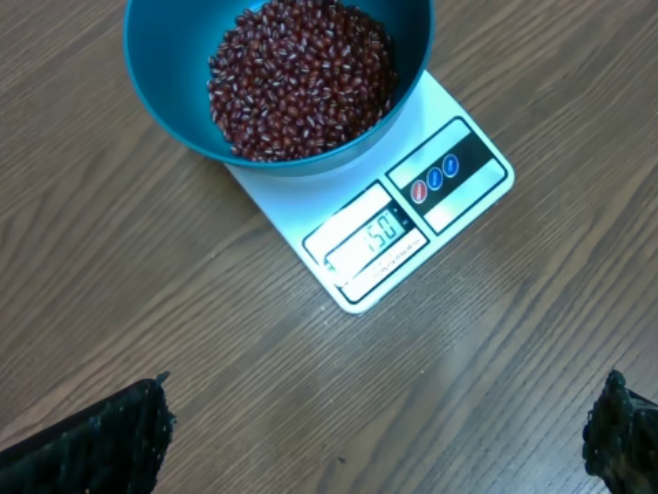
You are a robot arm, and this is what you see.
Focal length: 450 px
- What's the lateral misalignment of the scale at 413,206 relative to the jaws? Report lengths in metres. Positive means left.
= -0.018
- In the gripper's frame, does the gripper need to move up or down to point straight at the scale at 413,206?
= down
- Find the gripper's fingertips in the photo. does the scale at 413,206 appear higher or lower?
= higher
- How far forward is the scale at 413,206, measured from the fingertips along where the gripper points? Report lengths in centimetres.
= 21.3
